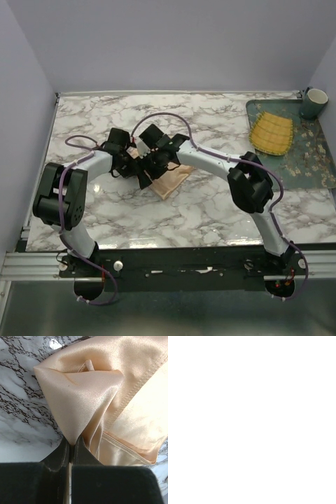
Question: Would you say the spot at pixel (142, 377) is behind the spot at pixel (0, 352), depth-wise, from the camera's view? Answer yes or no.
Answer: yes

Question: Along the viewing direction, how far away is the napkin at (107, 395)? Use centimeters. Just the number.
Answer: 11.9

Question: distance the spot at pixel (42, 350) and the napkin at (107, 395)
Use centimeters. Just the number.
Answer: 6.1

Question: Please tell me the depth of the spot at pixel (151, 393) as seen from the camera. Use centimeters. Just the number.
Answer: 17.3

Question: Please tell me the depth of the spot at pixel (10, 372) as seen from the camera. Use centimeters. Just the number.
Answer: 9.4

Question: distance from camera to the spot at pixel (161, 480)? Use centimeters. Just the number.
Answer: 46.7

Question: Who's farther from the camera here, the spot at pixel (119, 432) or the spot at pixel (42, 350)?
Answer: spot at pixel (119, 432)

